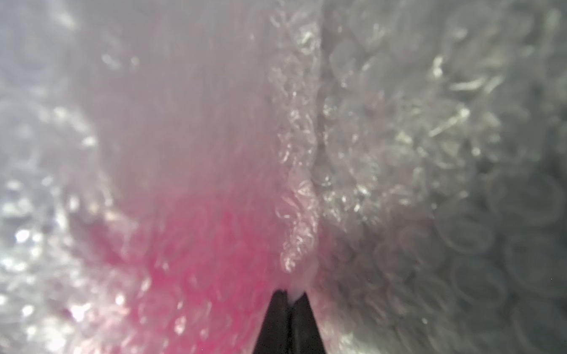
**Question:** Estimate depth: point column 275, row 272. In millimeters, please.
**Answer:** 114 mm

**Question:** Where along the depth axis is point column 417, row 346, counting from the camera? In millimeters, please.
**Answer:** 83 mm

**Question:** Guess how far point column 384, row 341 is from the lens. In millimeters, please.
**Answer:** 90 mm

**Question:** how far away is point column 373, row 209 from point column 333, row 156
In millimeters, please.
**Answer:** 17 mm

